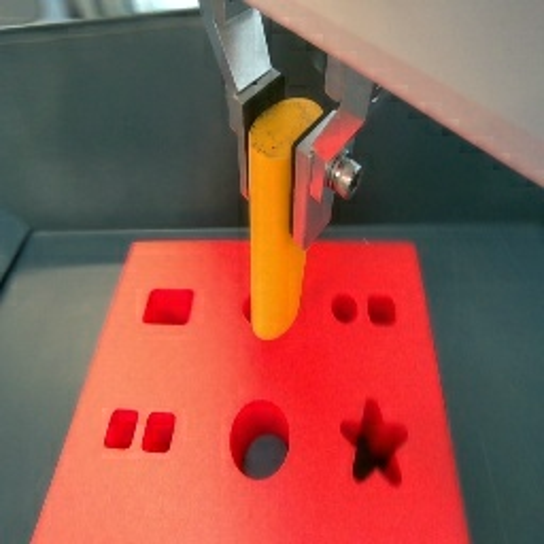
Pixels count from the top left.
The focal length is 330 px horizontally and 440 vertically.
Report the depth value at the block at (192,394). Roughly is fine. Somewhere near 212 millimeters.
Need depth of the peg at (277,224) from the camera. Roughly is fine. Roughly 141 millimeters from the viewpoint.
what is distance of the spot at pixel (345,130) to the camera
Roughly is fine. The spot at pixel (345,130) sits about 111 millimeters away.
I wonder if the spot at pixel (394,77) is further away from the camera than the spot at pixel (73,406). no
